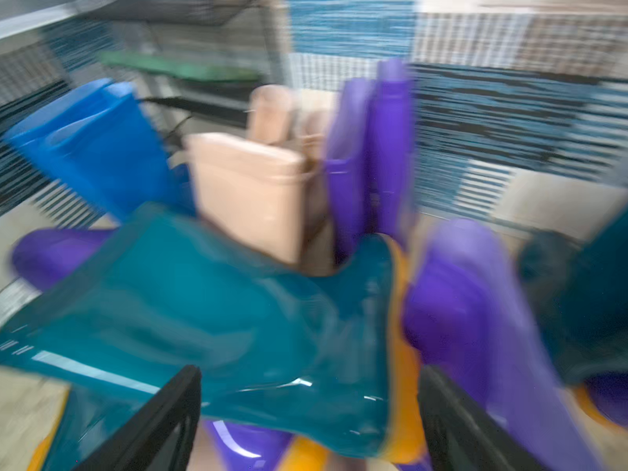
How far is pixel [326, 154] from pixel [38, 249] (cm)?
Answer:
Roughly 24.8 cm.
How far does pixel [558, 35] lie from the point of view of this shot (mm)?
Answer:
Estimated at 344 mm.
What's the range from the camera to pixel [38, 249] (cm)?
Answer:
Around 19.6 cm.
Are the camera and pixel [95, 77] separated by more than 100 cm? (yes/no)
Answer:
No.
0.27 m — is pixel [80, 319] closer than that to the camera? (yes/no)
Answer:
Yes.
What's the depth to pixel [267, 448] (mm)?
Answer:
Its depth is about 194 mm.
